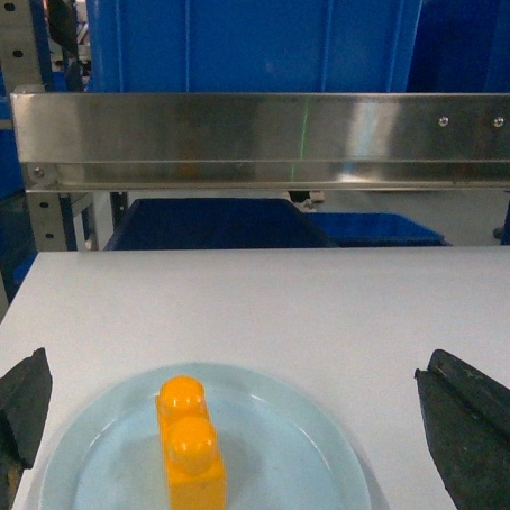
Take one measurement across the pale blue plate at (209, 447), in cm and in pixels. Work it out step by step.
Real size ≈ 17.9 cm
Endpoints: (57, 447), (351, 447)
Apparent size = 351 - 57 = 294 px
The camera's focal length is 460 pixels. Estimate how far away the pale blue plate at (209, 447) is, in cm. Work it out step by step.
Distance from the camera = focal length · real size / apparent size = 460 · 17.9 / 294 = 28.0 cm
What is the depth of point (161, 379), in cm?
32.8
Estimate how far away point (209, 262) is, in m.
0.51
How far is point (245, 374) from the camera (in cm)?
33.3
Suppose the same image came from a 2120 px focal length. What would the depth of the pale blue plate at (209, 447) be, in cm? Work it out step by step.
Distance from the camera = focal length · real size / apparent size = 2120 · 17.9 / 294 = 129.1 cm
